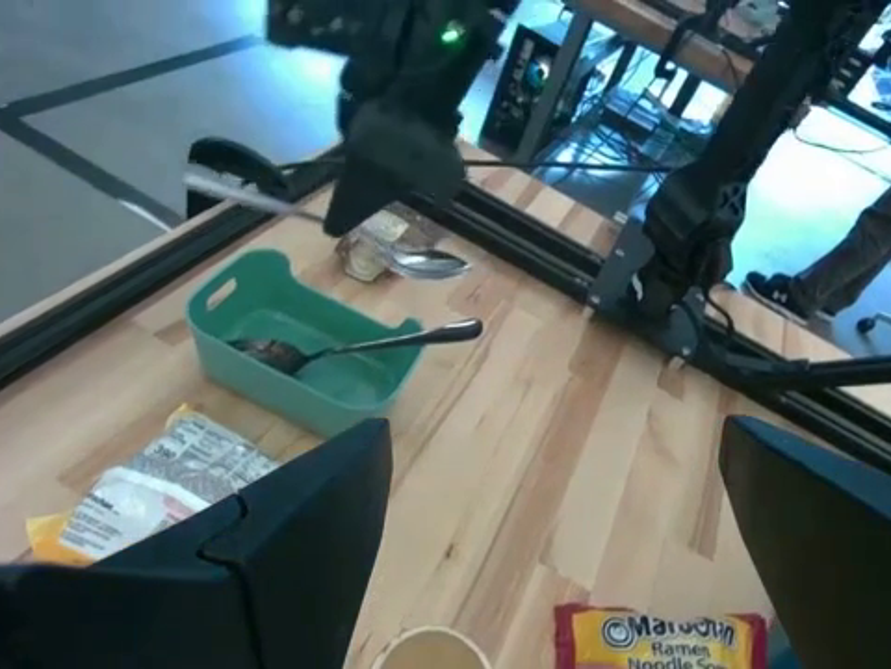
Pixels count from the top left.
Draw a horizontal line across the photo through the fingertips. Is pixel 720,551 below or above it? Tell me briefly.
In the photo, pixel 720,551 is below the fingertips.
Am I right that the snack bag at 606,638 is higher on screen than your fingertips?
No.
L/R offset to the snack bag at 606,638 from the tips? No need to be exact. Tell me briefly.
2 inches to the right, approximately.
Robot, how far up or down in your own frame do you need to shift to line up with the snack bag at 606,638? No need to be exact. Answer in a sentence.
Shift 10 inches down to line up.
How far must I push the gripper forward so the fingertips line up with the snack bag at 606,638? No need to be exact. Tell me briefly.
About 8 inches, forward only.
